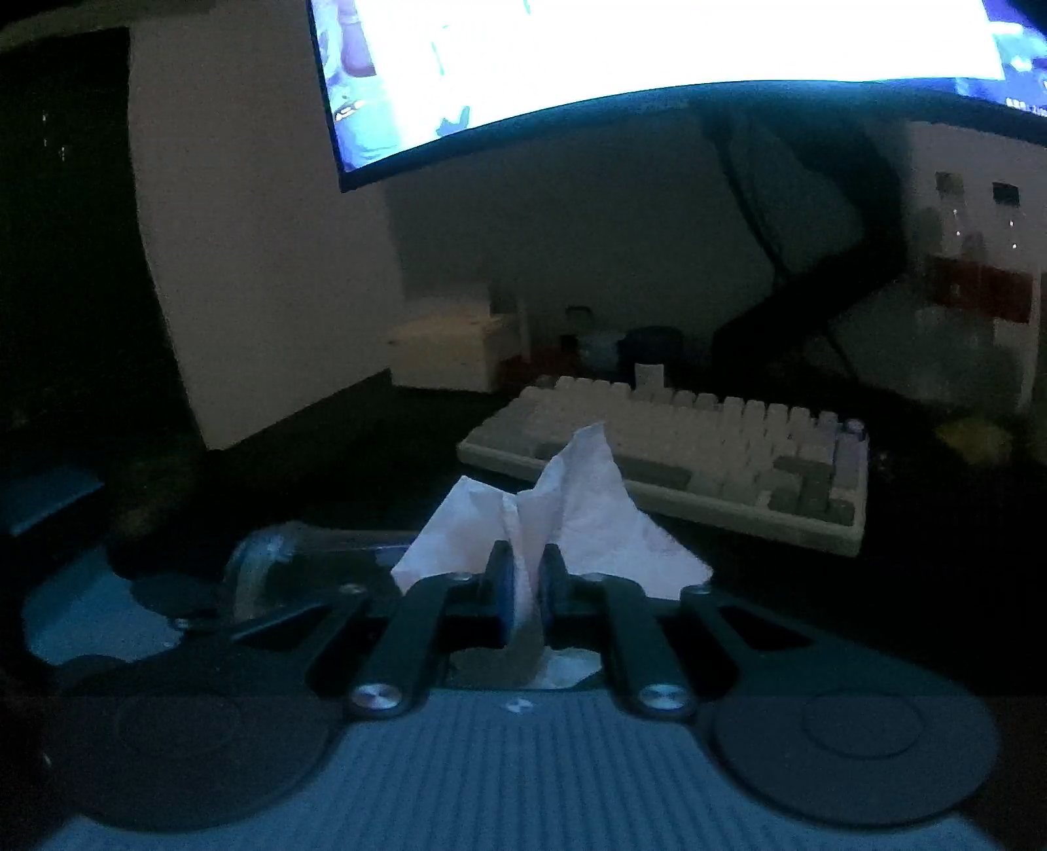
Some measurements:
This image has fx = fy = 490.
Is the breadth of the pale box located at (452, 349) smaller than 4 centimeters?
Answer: No.
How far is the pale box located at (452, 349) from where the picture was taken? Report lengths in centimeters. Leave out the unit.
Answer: 52.5
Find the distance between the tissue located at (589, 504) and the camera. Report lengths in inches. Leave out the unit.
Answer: 5.8
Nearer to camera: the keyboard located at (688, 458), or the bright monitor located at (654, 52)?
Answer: bright monitor
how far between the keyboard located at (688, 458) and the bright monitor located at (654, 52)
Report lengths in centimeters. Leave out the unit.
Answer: 26.1
